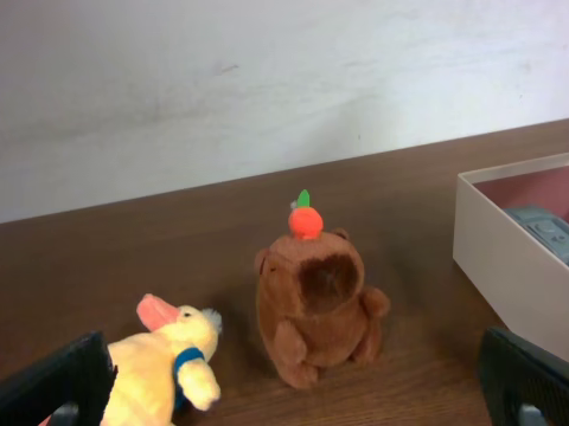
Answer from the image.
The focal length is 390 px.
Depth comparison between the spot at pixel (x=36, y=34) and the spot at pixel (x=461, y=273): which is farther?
spot at pixel (x=36, y=34)

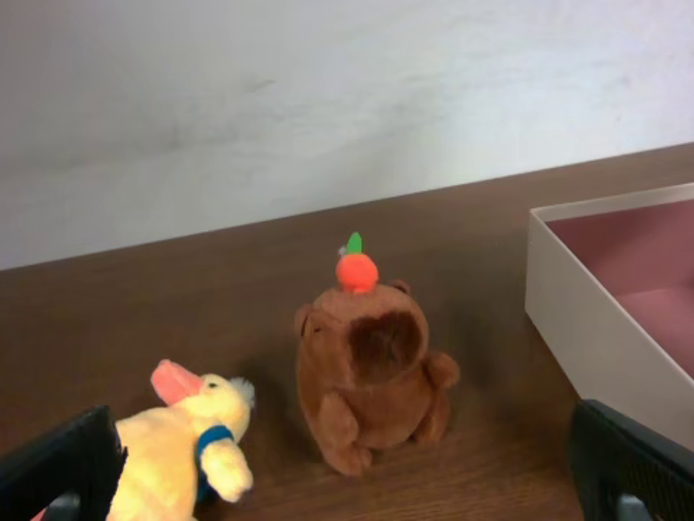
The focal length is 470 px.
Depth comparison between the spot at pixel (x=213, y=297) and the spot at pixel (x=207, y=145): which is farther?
spot at pixel (x=207, y=145)

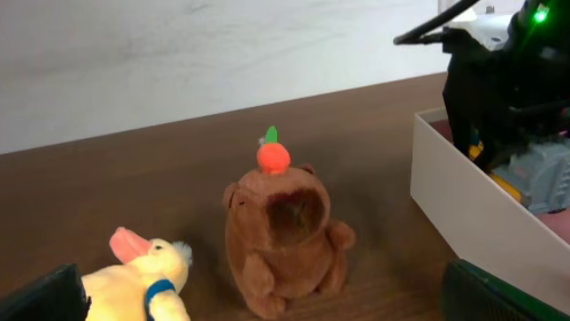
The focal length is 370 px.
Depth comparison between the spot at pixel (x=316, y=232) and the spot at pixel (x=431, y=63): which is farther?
spot at pixel (x=431, y=63)

